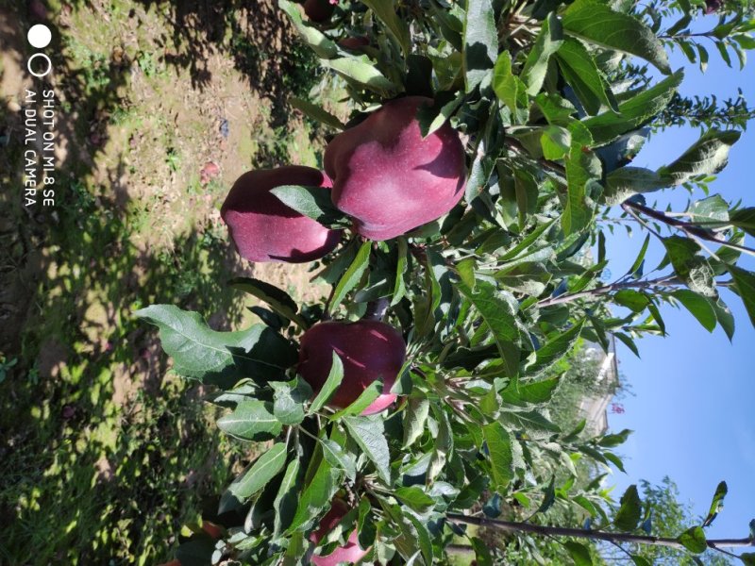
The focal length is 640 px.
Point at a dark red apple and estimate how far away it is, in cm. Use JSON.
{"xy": [395, 170], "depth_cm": 34.5}
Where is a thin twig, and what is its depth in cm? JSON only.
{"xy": [619, 287], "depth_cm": 53.7}
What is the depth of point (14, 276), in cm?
80.4
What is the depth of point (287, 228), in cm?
43.9
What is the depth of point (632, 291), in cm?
53.0
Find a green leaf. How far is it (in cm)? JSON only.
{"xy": [218, 348], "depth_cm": 38.4}
